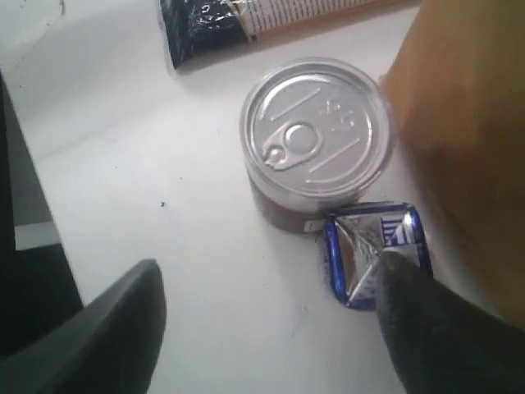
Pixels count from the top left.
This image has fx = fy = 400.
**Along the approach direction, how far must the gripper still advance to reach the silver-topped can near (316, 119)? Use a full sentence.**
In the pointing direction, the distance still to close between the jaws and the silver-topped can near (316, 119) is 4 inches.

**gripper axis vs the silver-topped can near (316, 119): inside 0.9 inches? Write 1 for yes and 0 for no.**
0

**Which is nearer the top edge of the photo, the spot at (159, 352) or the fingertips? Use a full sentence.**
The fingertips are closer to the top edge than the spot at (159, 352).

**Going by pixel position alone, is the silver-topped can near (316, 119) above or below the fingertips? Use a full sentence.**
The silver-topped can near (316, 119) appears above the fingertips in the 2D image.

